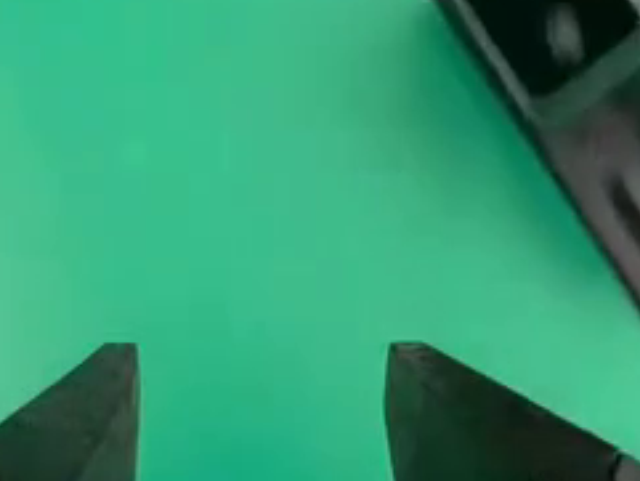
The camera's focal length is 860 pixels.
<question>What's the camera's distance to the surface at column 11, row 163?</question>
<answer>The depth at the surface at column 11, row 163 is 19.1 centimeters.</answer>
<question>What's the camera's distance to the surface at column 264, row 120?</question>
<answer>The depth at the surface at column 264, row 120 is 20.8 centimeters.</answer>
<question>What's the camera's distance to the surface at column 407, row 171?</question>
<answer>The depth at the surface at column 407, row 171 is 21.3 centimeters.</answer>
